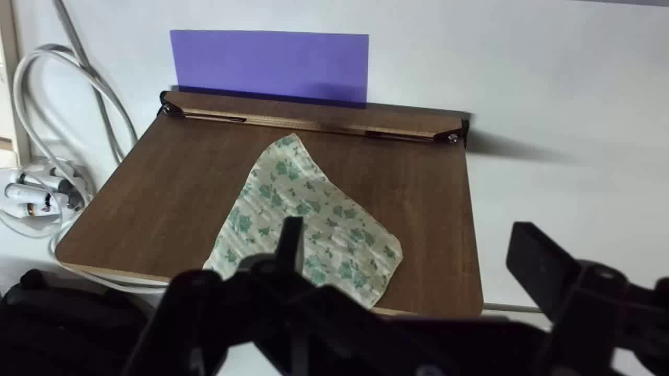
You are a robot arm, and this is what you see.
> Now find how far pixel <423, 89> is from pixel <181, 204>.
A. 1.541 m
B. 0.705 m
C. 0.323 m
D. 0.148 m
C
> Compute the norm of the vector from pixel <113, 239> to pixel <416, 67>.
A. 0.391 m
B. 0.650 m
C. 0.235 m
A
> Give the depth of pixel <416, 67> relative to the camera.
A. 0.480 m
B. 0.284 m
A
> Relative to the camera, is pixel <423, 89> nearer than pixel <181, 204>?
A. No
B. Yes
A
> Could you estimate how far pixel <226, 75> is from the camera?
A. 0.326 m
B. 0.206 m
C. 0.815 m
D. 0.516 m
D
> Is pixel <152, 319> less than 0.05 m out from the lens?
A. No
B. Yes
A
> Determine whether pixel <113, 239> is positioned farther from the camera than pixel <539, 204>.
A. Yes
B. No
B
